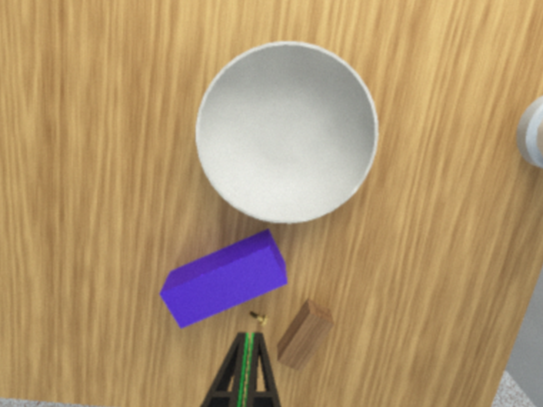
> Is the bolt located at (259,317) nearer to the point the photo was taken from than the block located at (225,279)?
no
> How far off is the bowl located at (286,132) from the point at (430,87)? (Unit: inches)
about 6.6 inches
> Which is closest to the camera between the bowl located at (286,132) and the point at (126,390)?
the bowl located at (286,132)
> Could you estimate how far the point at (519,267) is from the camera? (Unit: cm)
about 47.9 centimetres
